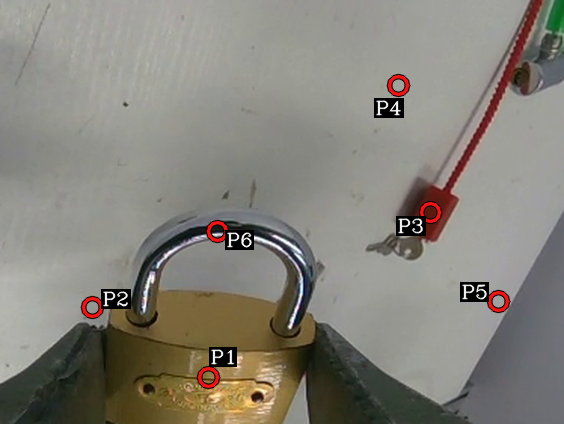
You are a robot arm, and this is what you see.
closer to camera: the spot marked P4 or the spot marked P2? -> When the spot marked P4 and the spot marked P2 are compared by distance to the camera, the closer is the spot marked P2.
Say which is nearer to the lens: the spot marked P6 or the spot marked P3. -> Comparing the spot marked P6 and the spot marked P3, the smaller distance from the camera belongs to the spot marked P6.
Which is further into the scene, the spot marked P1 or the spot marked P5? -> Of the spot marked P1 and the spot marked P5, the one farther from the camera is the spot marked P5.
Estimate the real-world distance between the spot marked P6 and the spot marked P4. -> Between the spot marked P6 and the spot marked P4, the distance is 21.7 centimetres.
